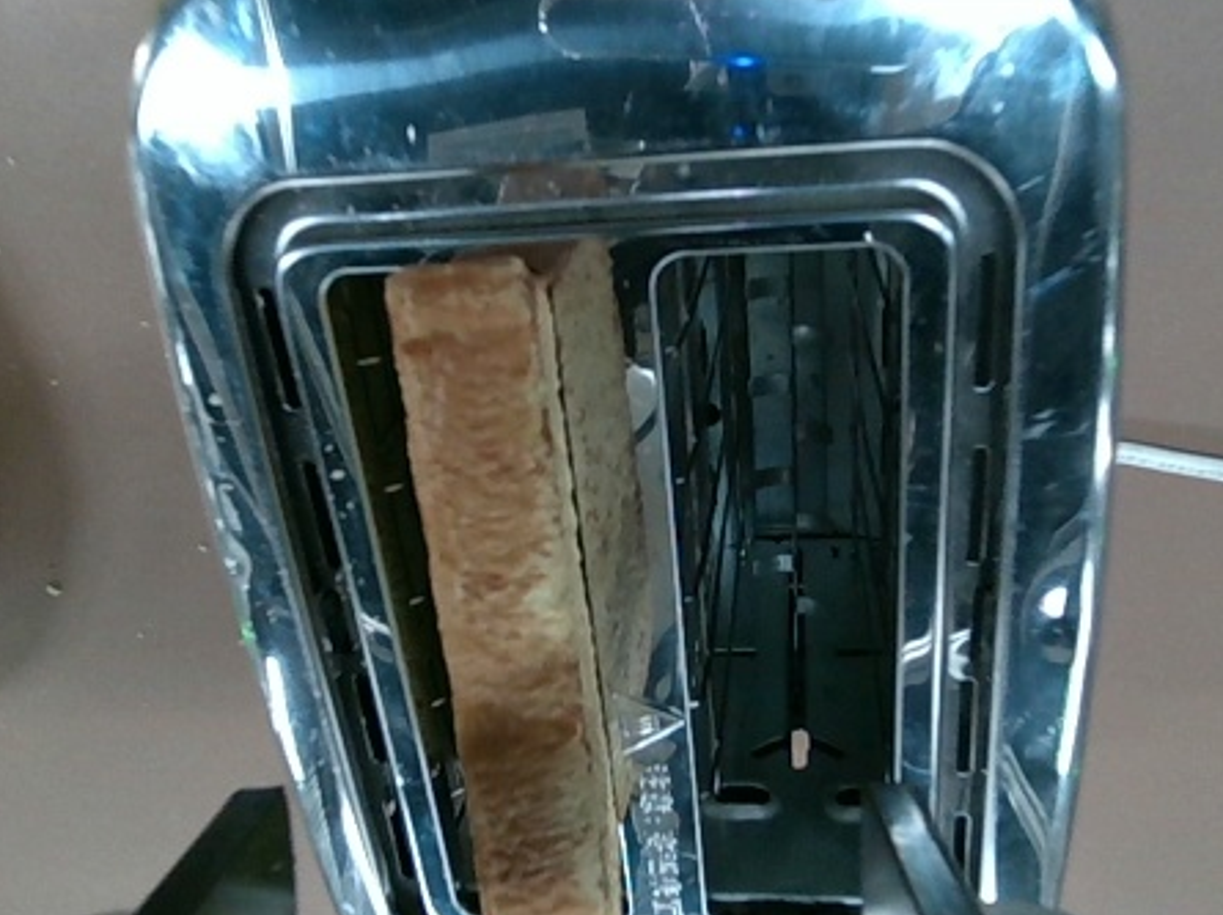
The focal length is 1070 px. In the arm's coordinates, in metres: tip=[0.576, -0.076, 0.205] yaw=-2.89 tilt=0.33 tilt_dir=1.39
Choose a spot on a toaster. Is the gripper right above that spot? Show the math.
Toaster: at (784, 56)
Spot straight below the gripper: (577, 811)
Gap right in the image ~ 0.027 m
Gap up in the image ~ 0.108 m
Image right, in the arm's axes = (cos(yaw), sin(yaw)) = (cos(-2.89), sin(-2.89)) = (-0.969, -0.249)
Image up, in the arm's axes = (-sin(yaw), cos(yaw)) = (0.249, -0.969)
Move = gap right * image right + gap up * image up = 0.027 * (-0.969, -0.249) + 0.108 * (0.249, -0.969) = (0.001, -0.111) m
Goal = tip + move = (0.576, -0.076) + (0.001, -0.111) = (0.577, -0.187) m
Length of the move = sqrt(0.001**2 + (-0.111)**2) = 0.111 m
Lined up (within 0.02 m)? 0.111 >= 0.02, so no
